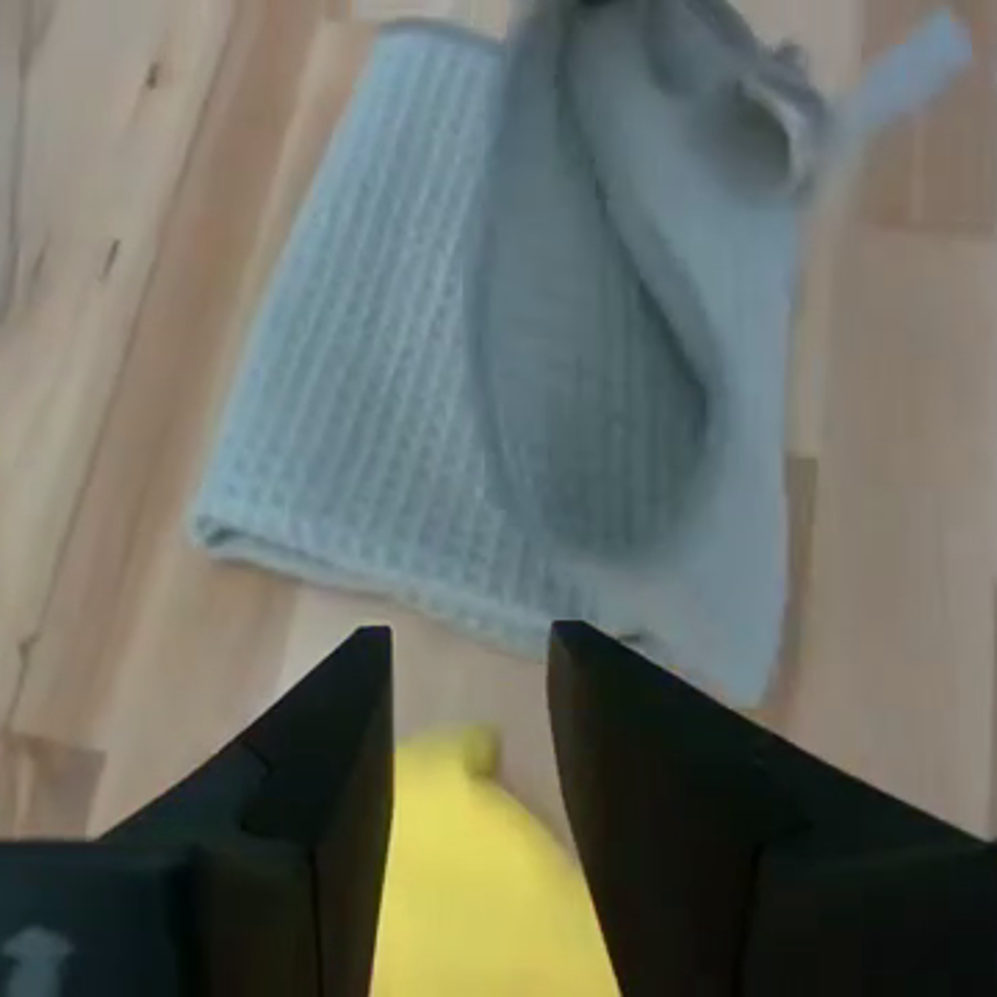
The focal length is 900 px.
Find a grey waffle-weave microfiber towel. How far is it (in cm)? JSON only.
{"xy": [591, 416], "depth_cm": 21.0}
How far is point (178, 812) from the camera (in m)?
0.062
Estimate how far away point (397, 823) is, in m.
0.213
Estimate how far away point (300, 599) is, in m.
0.253
